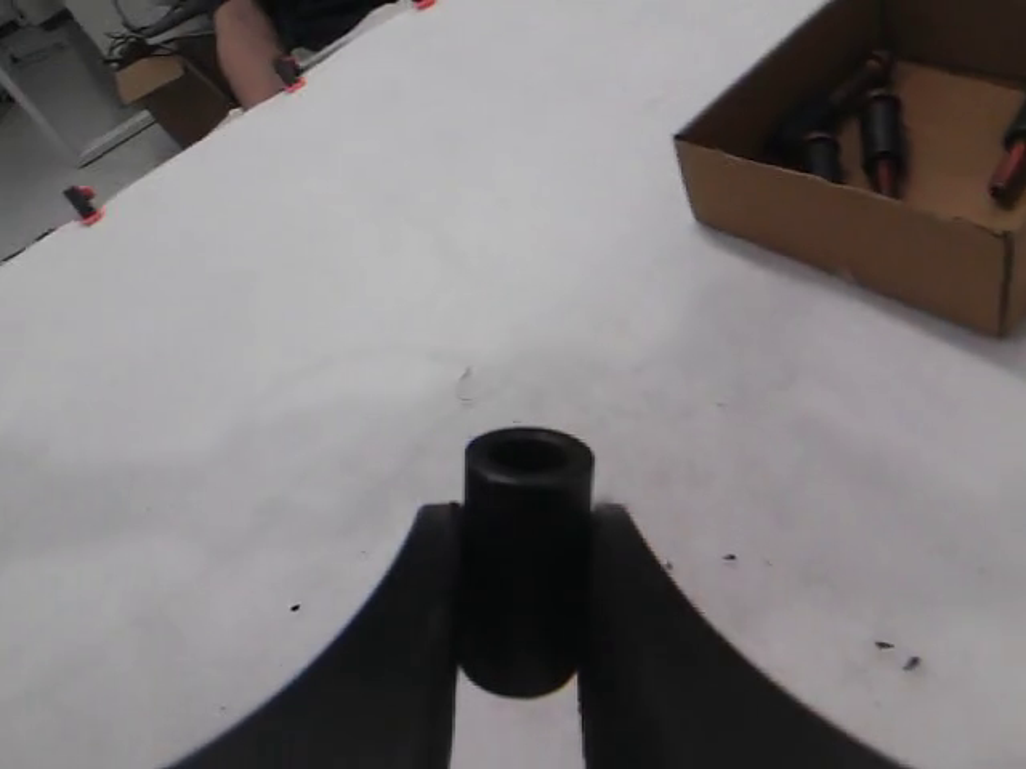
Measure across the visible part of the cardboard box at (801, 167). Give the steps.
Actual span ≈ 13.4 cm
Endpoints: (682, 167), (993, 167)
Span in the image = 993 − 682 = 311 px
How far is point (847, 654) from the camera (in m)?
0.24
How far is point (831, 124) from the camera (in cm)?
38.8
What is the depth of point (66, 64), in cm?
287.6
